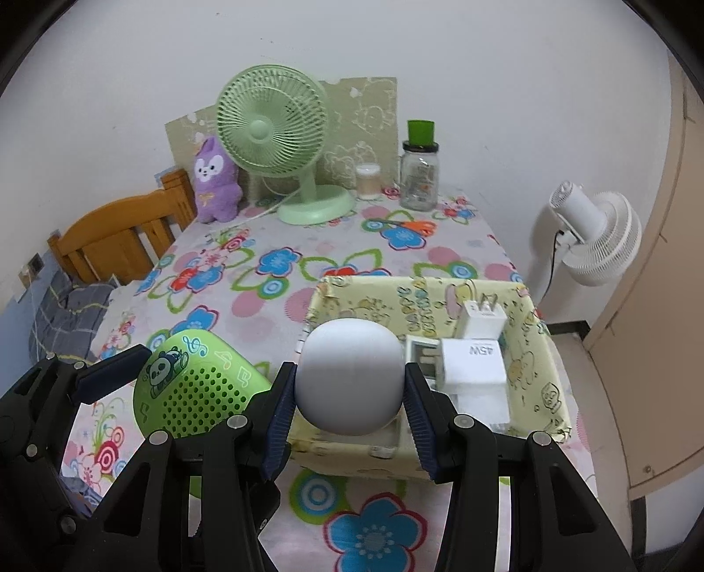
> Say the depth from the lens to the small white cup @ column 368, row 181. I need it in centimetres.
About 54.5 cm.
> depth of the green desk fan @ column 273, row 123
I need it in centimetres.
I'd say 33.9 cm.
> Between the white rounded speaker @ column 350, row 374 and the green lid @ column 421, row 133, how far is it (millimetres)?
About 475 mm, straight-line.
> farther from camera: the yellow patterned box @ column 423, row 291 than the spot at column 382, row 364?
Yes
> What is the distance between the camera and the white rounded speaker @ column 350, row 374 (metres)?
Its depth is about 0.106 m.
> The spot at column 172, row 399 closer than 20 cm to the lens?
Yes
